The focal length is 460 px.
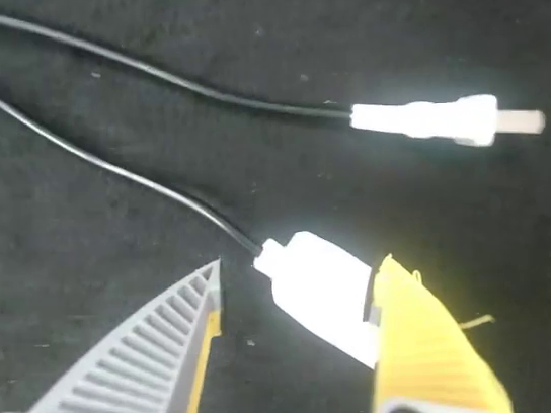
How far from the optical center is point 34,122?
0.149 meters

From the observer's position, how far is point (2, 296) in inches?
6.16

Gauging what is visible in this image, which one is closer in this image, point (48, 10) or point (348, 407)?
point (48, 10)

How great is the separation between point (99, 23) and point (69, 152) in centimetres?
4.2

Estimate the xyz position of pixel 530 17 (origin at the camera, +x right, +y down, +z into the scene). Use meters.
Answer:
(0.084, -0.062, 0.153)

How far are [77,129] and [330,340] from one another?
0.111 metres

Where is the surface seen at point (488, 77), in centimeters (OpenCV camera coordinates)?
(7.1, -4.3, 15.5)

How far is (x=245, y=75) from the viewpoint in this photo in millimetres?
151

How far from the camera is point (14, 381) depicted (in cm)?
16.0

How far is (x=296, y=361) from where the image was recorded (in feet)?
0.542

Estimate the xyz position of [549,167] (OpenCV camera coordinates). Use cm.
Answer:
(9.5, -1.3, 16.0)

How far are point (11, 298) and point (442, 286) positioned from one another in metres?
0.149

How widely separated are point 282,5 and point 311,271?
3.45 inches

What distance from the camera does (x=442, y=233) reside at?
162mm

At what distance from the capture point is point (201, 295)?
0.376 ft

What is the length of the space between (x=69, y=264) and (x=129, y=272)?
0.066 ft

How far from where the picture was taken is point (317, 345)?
165 mm

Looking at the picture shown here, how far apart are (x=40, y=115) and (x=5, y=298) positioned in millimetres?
63

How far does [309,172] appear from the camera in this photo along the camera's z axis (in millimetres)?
156
